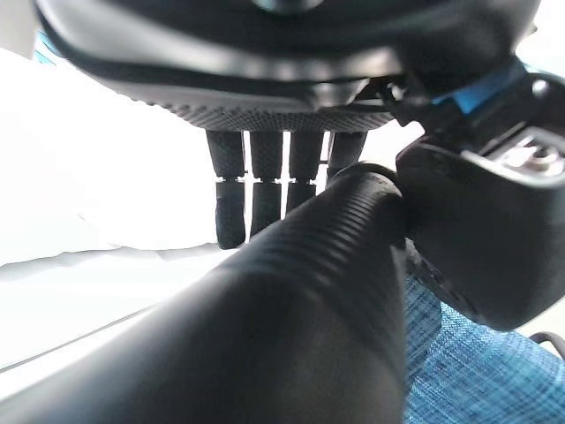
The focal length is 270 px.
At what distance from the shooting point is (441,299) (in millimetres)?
96

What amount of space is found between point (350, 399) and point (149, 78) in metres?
0.07

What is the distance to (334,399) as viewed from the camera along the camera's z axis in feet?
0.12

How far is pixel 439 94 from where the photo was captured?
2.18 inches

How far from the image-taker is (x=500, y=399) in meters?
0.13

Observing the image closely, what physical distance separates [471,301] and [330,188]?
0.05 meters

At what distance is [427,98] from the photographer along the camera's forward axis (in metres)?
0.06

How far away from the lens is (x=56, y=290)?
25.7cm

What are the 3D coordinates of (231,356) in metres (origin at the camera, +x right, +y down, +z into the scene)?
(-0.008, 0.018, 0.036)

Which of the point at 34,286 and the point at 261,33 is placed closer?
the point at 261,33

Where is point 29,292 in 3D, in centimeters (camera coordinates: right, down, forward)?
(-24.3, 6.5, 24.1)

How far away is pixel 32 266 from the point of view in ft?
0.82

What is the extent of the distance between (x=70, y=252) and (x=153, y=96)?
307mm

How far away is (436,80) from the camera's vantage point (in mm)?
54

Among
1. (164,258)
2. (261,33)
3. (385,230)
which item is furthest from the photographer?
(164,258)

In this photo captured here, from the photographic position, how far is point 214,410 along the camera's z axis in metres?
0.03

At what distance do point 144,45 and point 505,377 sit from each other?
188mm

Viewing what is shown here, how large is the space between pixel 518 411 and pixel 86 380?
177mm

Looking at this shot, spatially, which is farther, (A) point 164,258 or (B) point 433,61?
(A) point 164,258

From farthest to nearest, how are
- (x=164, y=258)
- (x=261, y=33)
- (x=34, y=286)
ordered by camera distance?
(x=164, y=258) > (x=34, y=286) > (x=261, y=33)

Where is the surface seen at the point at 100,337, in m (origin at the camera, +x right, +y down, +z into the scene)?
(-0.195, 0.116, 0.266)
